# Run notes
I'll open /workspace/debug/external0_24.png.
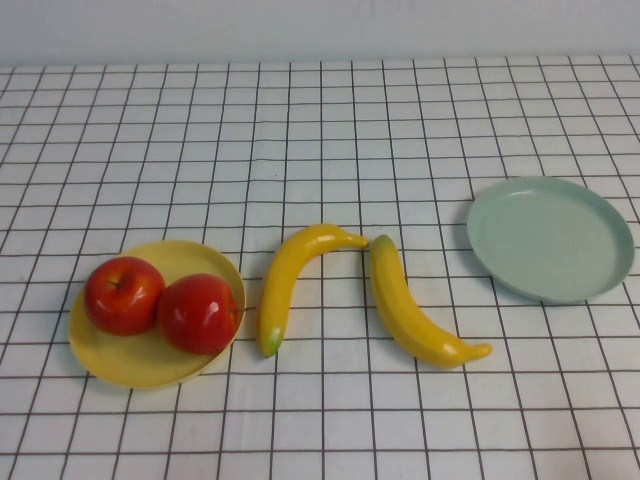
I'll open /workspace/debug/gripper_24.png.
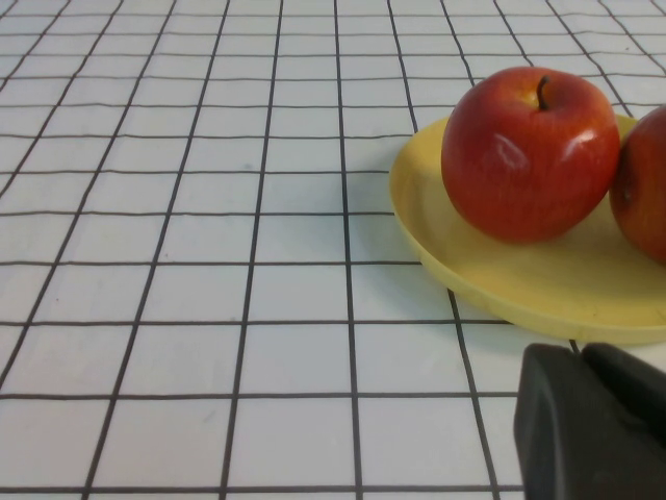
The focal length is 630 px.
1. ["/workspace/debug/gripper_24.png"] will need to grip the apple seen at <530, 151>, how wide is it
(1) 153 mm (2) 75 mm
(2)
